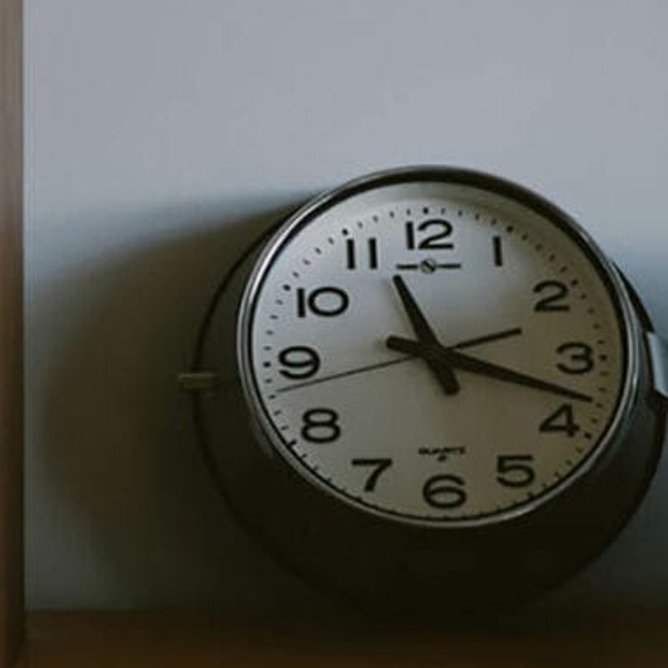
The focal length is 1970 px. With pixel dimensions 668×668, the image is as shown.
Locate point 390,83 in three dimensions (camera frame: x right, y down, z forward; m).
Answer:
(0.04, -0.17, 1.33)

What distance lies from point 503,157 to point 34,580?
1.40ft

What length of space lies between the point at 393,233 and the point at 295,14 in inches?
7.2

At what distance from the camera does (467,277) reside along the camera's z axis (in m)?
1.25

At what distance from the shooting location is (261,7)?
1331mm

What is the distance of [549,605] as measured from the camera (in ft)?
4.34

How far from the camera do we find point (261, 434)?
1209 millimetres

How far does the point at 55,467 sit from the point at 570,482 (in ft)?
1.18

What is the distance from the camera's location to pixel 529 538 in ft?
3.99

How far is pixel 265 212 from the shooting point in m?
1.33

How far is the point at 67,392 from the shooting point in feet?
4.38

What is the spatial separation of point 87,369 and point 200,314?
8cm

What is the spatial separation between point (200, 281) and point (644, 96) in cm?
32

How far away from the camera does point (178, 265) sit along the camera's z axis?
1.33 m

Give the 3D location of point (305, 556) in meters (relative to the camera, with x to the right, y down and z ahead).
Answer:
(-0.02, 0.14, 1.24)

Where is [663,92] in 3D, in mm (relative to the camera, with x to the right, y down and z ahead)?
(223, -163, 1330)

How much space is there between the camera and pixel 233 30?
133 cm

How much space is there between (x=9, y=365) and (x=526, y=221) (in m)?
0.34
